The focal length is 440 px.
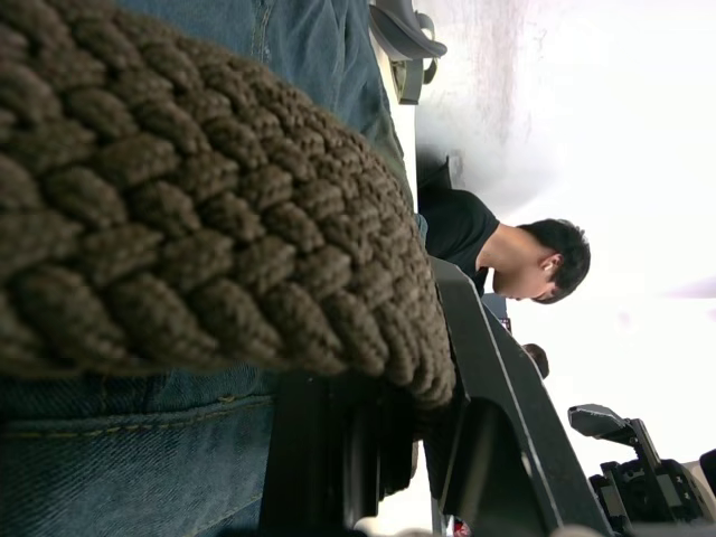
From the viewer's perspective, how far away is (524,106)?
37.20 inches

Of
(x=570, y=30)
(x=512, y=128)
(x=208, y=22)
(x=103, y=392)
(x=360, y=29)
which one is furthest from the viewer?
(x=512, y=128)

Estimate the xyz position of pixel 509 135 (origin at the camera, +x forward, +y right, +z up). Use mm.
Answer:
(1043, 365, 312)

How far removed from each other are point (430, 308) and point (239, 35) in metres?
0.197

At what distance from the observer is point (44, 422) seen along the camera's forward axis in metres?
0.082

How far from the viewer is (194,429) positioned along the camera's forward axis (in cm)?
11.3

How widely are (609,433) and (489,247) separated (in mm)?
824

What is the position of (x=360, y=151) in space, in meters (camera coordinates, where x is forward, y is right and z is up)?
(0.066, 0.001, 0.017)

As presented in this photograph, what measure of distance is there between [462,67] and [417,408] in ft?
2.910

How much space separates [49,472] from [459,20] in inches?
32.42

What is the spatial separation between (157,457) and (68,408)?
0.027 m

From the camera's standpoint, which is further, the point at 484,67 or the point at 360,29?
the point at 484,67

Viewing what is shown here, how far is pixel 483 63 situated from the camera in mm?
823

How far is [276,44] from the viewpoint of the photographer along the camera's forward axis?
0.791ft

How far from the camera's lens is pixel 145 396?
95mm

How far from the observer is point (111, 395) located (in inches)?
3.52

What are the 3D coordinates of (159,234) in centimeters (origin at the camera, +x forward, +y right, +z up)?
(4.7, -2.1, 0.3)

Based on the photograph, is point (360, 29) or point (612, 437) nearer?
point (612, 437)

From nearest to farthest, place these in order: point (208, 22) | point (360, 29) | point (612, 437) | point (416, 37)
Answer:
point (208, 22), point (612, 437), point (360, 29), point (416, 37)

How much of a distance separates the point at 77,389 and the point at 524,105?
3.348 feet

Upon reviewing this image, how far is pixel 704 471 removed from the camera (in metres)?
0.284

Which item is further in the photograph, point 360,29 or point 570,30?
point 570,30

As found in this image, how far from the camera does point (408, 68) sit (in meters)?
0.675
